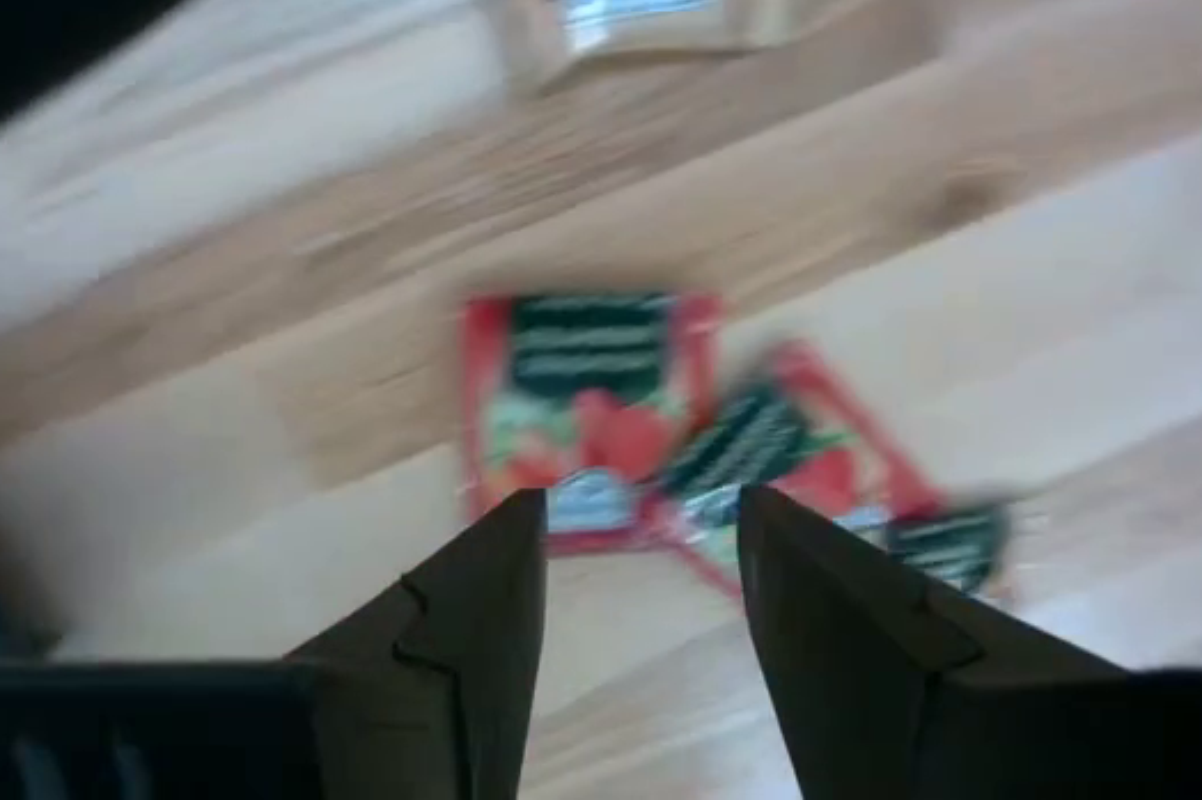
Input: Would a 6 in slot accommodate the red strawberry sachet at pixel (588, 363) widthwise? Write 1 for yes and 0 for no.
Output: 1
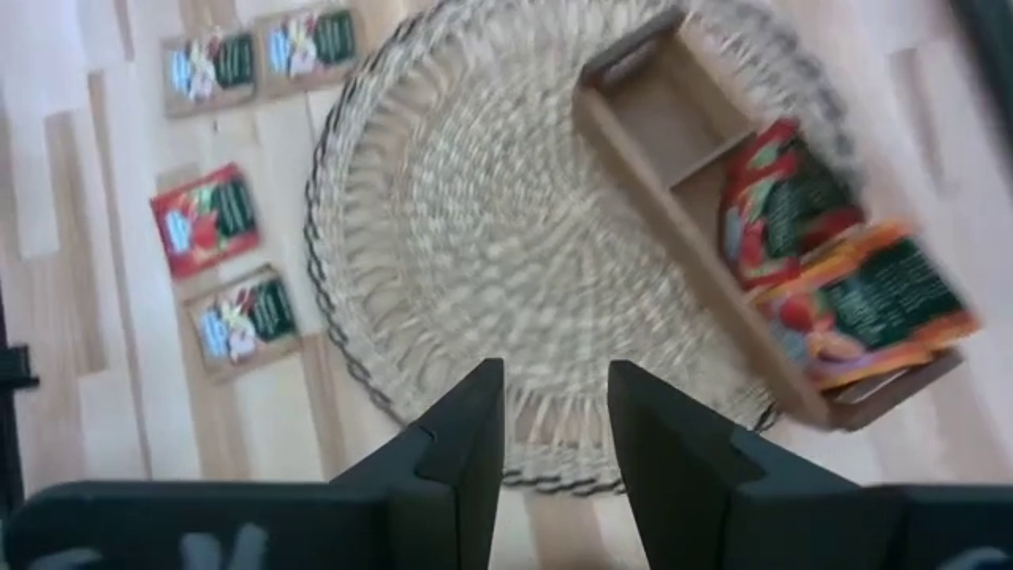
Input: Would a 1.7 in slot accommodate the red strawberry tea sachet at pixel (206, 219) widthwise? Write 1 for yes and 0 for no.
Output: 0
